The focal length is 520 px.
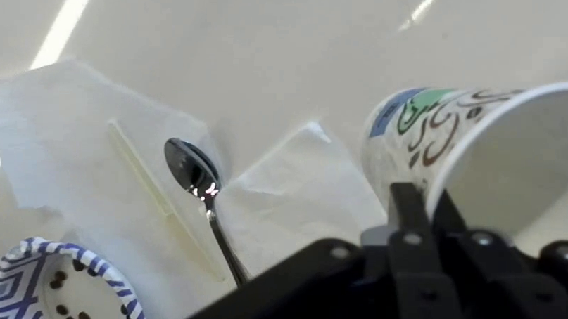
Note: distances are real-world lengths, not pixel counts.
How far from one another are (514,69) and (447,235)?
0.20 m

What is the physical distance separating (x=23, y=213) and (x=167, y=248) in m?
0.14

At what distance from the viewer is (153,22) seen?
36.5 cm

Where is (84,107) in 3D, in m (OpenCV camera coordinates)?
(-0.150, -0.039, 0.405)

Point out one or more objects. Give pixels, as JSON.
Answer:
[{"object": "printed paper cup", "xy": [523, 159]}]

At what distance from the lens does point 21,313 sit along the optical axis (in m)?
0.47

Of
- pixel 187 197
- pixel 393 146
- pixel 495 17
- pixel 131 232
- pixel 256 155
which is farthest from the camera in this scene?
pixel 131 232

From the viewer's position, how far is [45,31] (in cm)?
39.6

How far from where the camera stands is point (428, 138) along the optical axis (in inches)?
6.84

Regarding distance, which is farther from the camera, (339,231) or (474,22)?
(339,231)

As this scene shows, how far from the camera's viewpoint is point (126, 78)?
38.6 centimetres

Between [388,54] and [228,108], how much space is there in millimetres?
118

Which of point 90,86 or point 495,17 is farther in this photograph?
point 90,86

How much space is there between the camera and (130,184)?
41.3 cm

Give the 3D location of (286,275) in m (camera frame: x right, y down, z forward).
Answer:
(0.001, 0.025, 0.110)

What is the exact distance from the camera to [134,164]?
40.5 centimetres

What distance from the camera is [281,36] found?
33.8 cm

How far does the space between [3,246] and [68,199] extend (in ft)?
0.33
